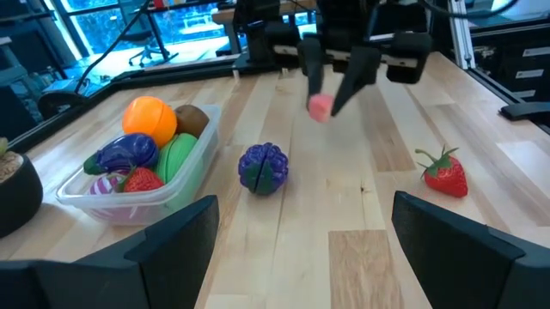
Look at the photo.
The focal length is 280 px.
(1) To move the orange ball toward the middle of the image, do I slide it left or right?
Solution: right
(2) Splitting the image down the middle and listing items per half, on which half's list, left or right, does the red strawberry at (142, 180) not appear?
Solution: right
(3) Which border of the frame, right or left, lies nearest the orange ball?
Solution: left
